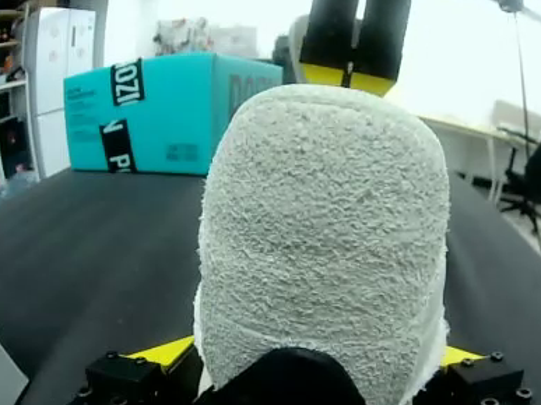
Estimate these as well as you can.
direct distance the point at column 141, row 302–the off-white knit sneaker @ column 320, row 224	15 cm
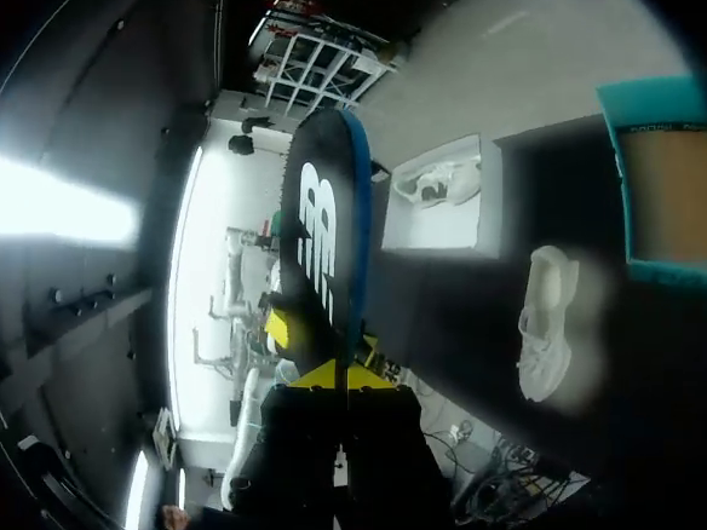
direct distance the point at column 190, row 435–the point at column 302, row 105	737 cm
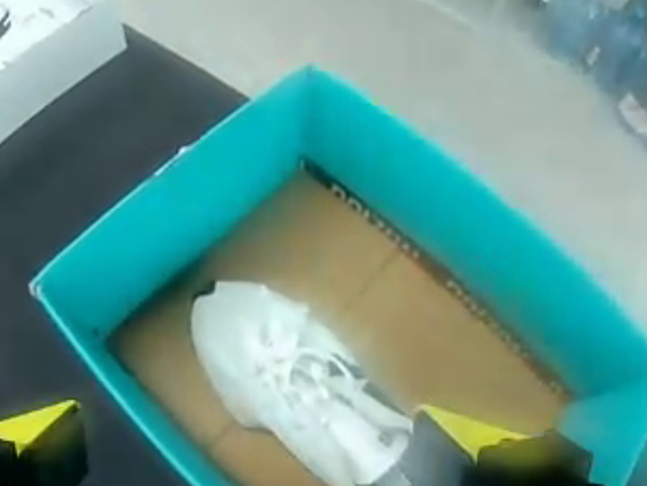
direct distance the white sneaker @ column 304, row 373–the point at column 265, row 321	5 cm
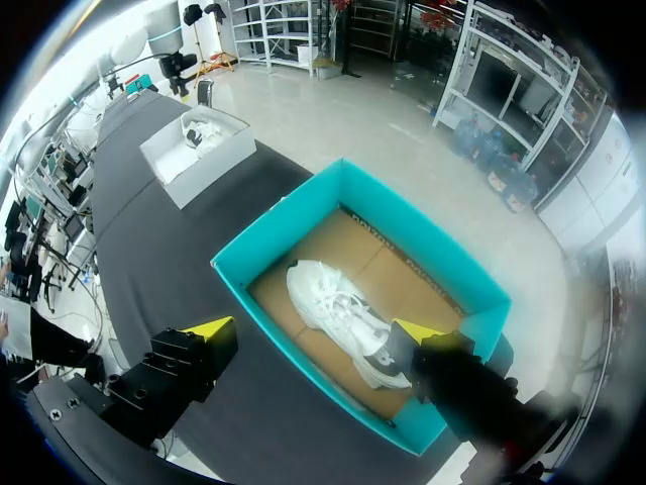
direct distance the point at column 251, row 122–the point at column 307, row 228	213 cm
